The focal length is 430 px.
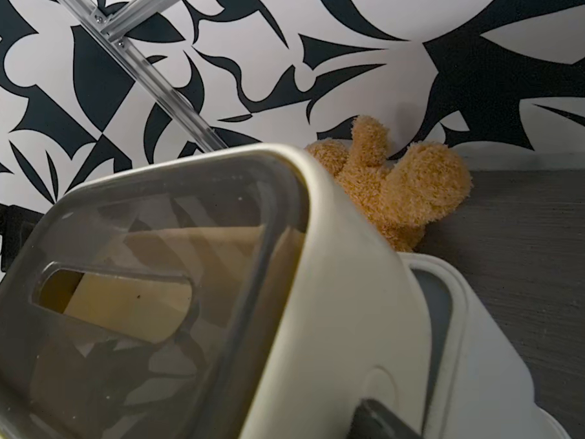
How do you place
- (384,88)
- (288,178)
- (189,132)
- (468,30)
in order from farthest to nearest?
(189,132) > (384,88) > (468,30) > (288,178)

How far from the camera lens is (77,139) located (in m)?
0.73

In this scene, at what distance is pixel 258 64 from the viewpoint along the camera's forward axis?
710 millimetres

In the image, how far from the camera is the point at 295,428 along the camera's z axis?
0.10 meters

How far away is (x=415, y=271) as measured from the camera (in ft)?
0.60

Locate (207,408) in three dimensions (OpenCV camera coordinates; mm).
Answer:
(-19, 39, 100)

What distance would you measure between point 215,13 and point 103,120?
0.985ft

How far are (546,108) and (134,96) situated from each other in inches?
24.79

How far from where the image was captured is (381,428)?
98 mm

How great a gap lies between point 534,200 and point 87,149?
2.165ft

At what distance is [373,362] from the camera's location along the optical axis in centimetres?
12.8

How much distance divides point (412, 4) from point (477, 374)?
463mm

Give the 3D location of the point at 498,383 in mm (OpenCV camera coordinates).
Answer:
(62, 49, 180)

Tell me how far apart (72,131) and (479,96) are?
2.044ft

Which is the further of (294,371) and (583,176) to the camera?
(583,176)

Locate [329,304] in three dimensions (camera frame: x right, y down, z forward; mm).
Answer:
(7, 19, 114)

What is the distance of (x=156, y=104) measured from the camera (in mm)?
857

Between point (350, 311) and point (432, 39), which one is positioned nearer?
point (350, 311)

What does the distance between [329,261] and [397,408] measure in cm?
4.2

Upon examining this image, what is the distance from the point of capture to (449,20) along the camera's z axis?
540mm

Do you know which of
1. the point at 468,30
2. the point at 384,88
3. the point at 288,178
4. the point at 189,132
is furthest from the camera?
the point at 189,132

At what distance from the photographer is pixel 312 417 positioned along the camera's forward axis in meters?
0.11

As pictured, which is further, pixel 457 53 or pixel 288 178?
pixel 457 53
